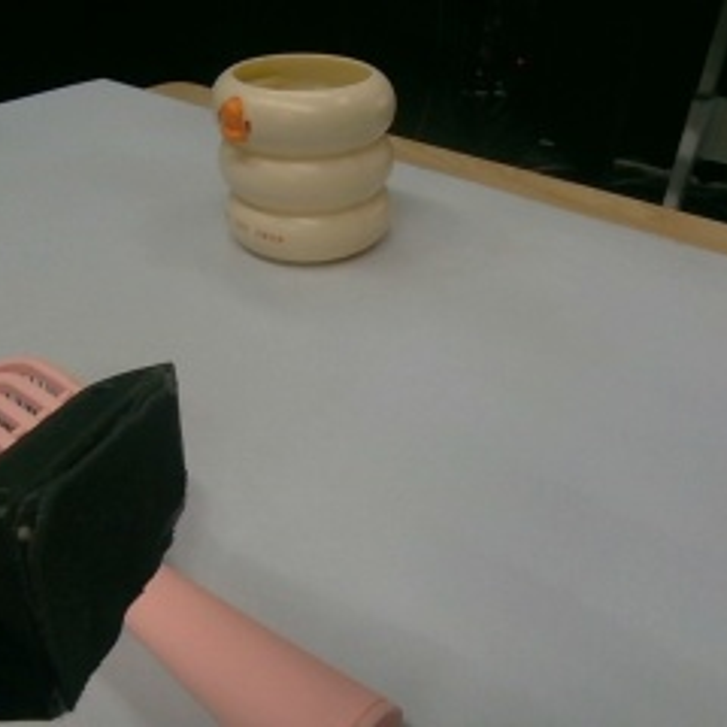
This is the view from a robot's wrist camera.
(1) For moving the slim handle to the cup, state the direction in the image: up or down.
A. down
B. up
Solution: B.
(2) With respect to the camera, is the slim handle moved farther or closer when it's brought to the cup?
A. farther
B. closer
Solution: A.
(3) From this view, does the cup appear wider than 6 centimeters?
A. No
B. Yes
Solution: B.
